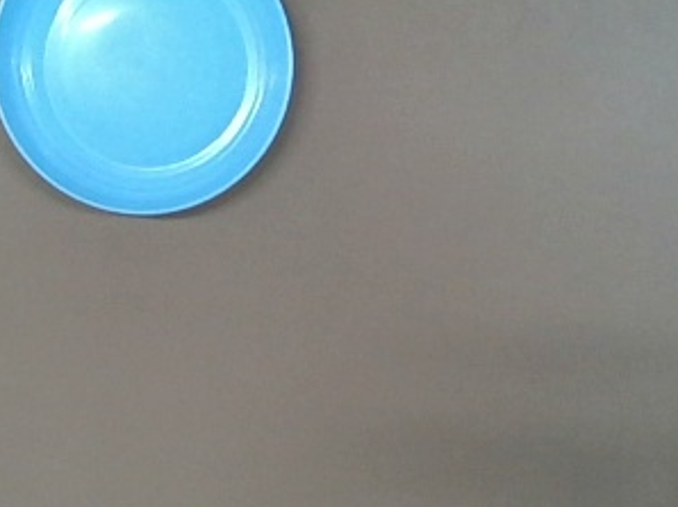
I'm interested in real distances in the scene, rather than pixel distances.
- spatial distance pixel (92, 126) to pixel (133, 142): 1 in.
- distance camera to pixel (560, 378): 26 in.
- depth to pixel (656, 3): 24 in.
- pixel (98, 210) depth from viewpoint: 23 in.
